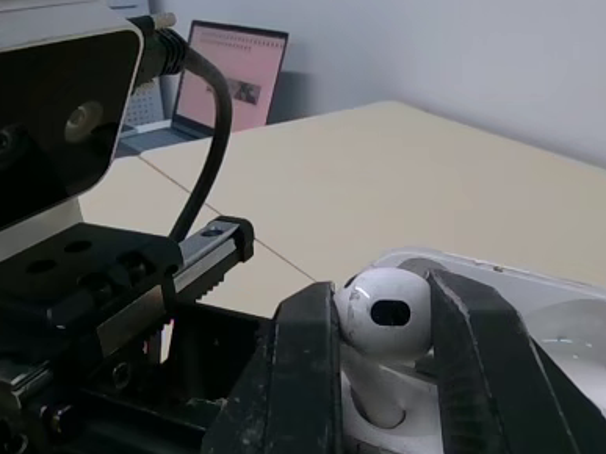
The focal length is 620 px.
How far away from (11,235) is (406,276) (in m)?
0.090

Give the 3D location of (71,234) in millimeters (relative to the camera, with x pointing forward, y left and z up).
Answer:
(145, 54, -2)

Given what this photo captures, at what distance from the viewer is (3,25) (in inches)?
3.85

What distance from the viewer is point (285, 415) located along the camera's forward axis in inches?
2.53

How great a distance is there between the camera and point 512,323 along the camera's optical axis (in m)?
0.074

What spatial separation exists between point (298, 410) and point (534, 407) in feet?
0.082

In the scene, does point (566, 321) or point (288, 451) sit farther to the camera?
point (566, 321)

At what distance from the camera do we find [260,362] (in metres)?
0.074

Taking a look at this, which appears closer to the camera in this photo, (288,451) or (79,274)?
(288,451)

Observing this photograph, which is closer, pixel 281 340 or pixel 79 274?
pixel 281 340

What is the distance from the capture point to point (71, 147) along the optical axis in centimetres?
12.1

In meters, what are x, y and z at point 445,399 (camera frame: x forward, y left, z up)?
(0.077, -0.018, -0.022)

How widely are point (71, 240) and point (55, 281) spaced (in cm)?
1.9

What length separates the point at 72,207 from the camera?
0.152 metres

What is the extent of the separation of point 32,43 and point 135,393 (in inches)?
3.02

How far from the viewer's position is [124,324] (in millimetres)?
129

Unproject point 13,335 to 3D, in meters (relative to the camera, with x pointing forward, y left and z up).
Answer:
(0.119, 0.055, -0.021)

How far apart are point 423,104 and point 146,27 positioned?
0.807 meters

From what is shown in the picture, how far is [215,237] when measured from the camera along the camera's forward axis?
167 millimetres

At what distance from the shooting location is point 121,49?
0.117 meters

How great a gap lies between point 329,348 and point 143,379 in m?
0.080
